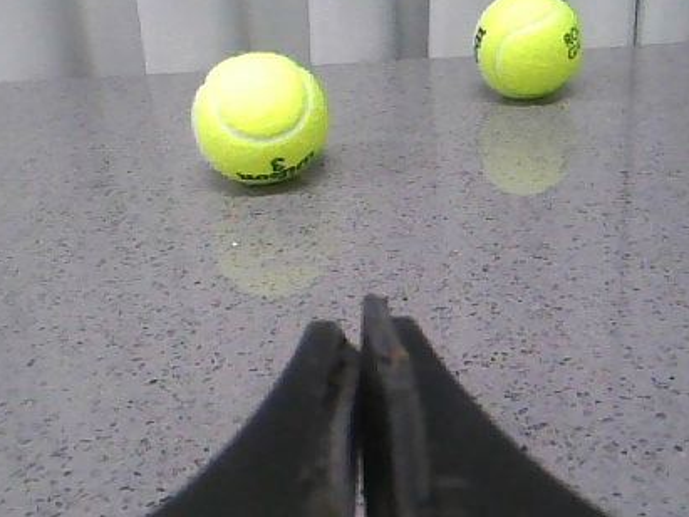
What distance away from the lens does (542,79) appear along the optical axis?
1.669 feet

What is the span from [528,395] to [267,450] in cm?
18.9

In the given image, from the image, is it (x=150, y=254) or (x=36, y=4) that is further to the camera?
(x=36, y=4)

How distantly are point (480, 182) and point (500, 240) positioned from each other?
69 mm

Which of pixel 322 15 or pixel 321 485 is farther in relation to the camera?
pixel 322 15

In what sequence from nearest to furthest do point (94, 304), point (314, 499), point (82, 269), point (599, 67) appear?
point (314, 499), point (94, 304), point (82, 269), point (599, 67)

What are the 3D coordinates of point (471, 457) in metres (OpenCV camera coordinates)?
(0.012, 0.019, 0.082)

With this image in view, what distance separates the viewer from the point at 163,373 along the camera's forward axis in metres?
0.289

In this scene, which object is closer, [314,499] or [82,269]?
[314,499]

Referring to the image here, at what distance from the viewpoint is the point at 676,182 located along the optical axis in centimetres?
39.5

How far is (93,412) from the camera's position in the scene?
0.274 meters

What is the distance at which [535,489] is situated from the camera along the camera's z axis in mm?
77

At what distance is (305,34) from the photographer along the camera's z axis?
2.181 ft

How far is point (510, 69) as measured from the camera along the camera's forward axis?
1.659 ft

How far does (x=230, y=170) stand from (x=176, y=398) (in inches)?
6.57

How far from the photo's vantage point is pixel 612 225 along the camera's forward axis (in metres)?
0.360

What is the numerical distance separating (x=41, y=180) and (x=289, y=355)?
0.255m

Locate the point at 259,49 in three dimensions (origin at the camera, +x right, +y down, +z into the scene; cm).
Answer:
(-7.2, -17.6, 68.4)

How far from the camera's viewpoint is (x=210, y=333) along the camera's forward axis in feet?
1.017

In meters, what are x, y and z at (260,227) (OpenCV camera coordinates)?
(-0.040, -0.015, 0.392)

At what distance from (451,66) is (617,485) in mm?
457

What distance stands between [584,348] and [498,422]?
0.049 meters

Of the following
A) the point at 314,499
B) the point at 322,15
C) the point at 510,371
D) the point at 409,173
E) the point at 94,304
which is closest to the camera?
the point at 314,499
